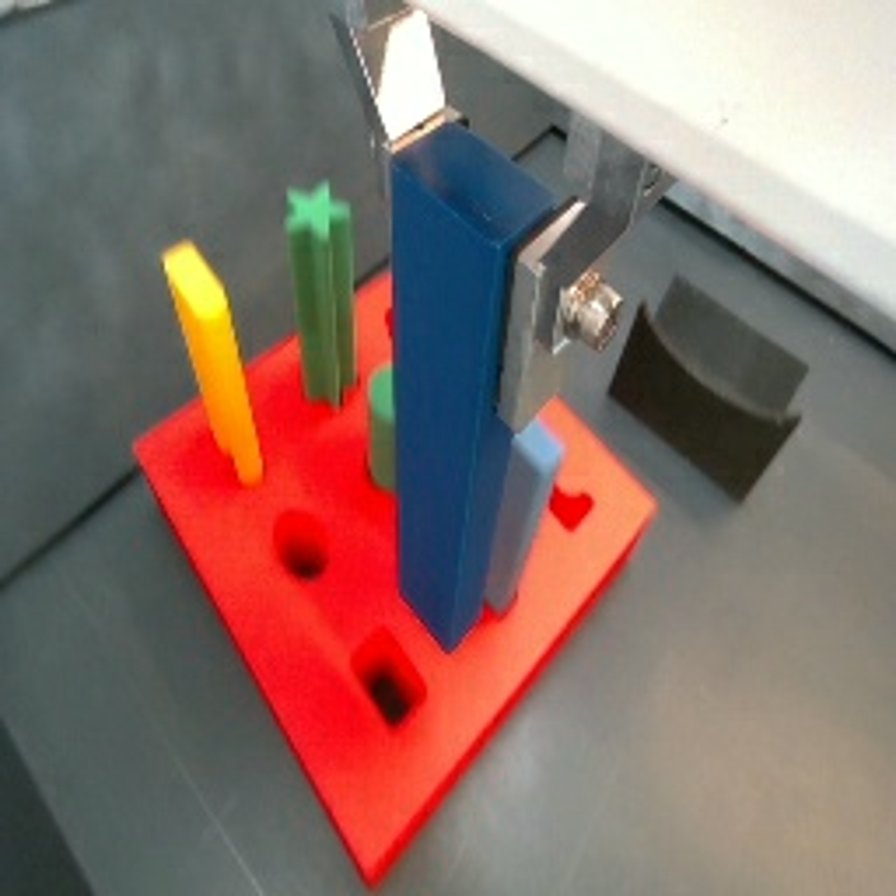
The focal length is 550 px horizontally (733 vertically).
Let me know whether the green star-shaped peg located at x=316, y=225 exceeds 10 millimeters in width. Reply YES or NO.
YES
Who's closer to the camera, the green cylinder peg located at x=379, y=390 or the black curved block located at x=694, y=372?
the green cylinder peg
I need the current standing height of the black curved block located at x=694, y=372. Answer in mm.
63 millimeters
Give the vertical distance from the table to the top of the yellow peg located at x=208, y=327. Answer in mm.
151 millimeters
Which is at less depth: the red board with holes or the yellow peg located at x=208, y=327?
the yellow peg
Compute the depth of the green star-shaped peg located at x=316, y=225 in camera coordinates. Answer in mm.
279 millimeters
